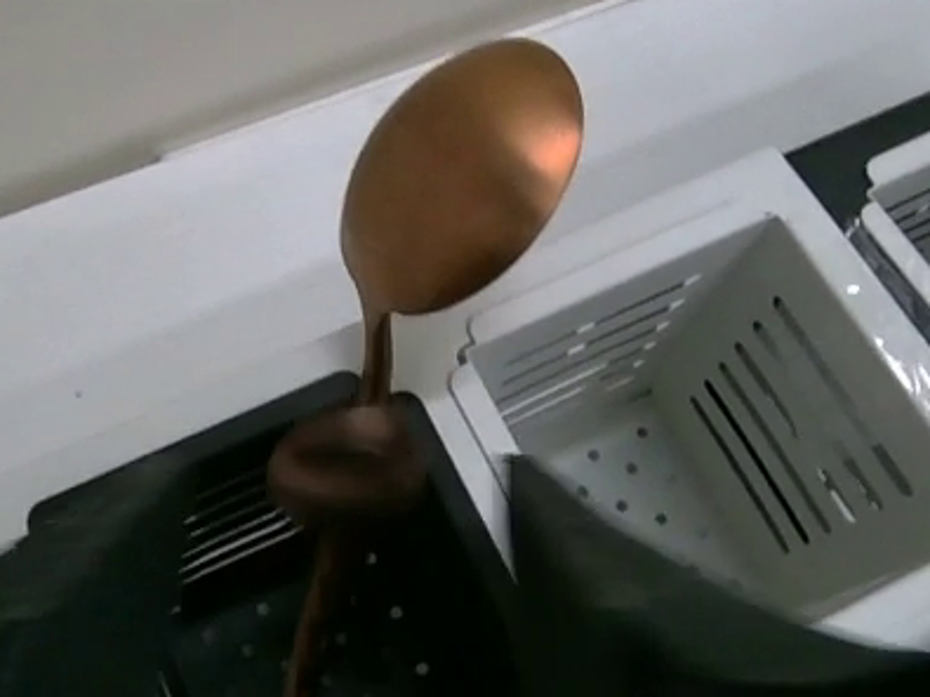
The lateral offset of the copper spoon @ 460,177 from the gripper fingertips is 1.9 cm right.
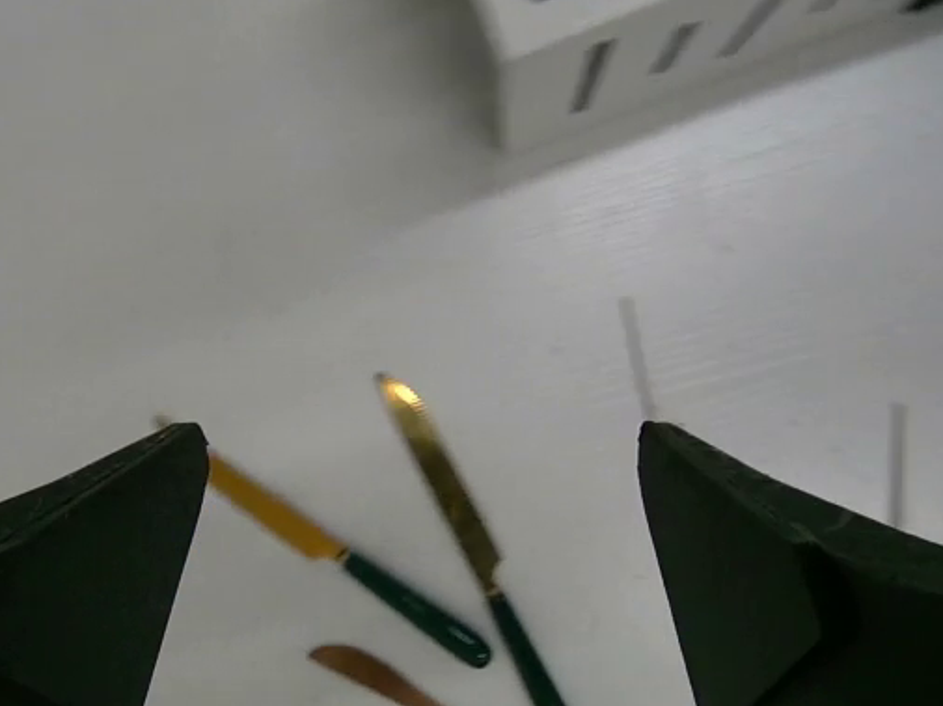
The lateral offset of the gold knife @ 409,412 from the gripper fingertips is 1.1 cm left.
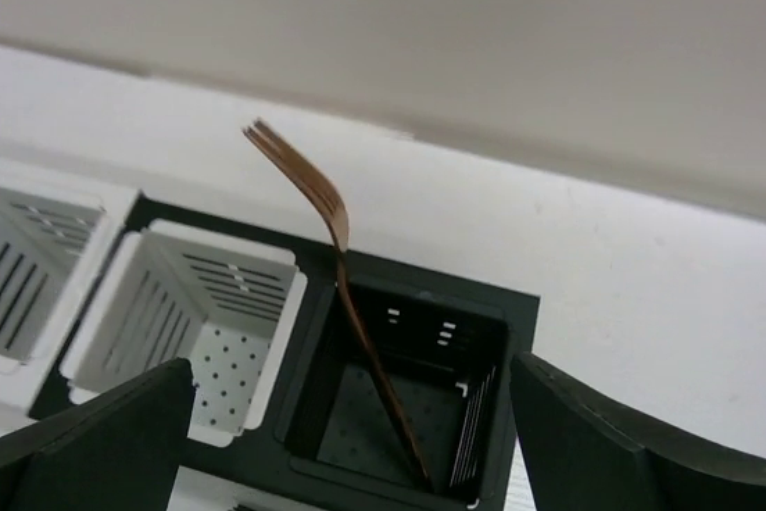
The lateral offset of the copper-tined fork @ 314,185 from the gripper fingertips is 1.8 cm left.
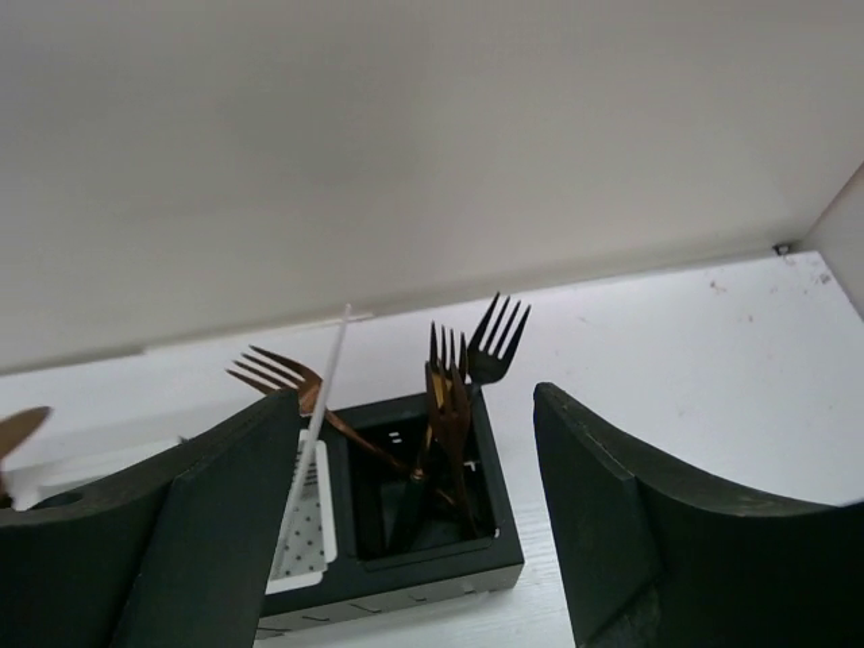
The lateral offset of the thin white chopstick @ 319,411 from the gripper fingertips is 6.0 cm left.
